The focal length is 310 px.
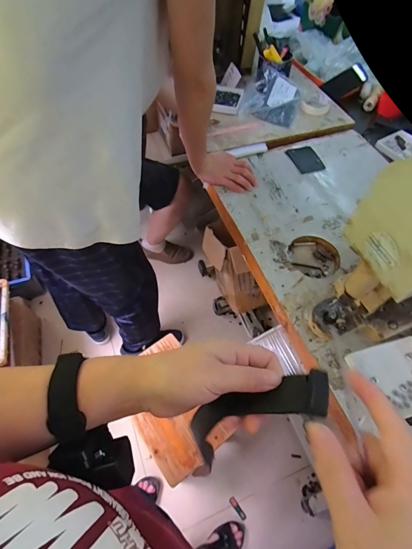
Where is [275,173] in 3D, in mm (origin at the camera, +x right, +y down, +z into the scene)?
(192, -280, 853)

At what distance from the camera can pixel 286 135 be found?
0.921 meters

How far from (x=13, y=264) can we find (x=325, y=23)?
1647 millimetres

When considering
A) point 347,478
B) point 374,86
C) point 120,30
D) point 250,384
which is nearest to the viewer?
point 347,478

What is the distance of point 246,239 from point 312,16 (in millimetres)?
1236

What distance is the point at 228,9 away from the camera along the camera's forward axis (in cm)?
107.3

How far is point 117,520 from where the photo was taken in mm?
203

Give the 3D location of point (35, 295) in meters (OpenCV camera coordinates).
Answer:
(-0.806, 0.099, 1.463)

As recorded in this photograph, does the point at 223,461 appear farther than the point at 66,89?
Yes

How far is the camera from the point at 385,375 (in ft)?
1.843

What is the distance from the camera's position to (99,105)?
1.434ft

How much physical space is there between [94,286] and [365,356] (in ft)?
2.032

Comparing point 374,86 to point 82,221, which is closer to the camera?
point 82,221

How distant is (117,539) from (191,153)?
2.325ft

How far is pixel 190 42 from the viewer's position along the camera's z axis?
0.481 meters

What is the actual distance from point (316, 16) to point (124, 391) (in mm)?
1687

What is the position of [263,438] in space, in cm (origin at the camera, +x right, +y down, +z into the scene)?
(21.0, 60.1, 113.3)

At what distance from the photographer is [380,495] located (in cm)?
16.9

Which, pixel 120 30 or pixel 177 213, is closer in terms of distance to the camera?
pixel 120 30

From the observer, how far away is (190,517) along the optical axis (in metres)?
1.020

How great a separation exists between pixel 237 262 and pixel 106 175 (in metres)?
0.680

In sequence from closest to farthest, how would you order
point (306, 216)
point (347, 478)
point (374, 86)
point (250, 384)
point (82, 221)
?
point (347, 478) → point (250, 384) → point (82, 221) → point (306, 216) → point (374, 86)

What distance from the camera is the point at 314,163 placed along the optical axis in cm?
87.4
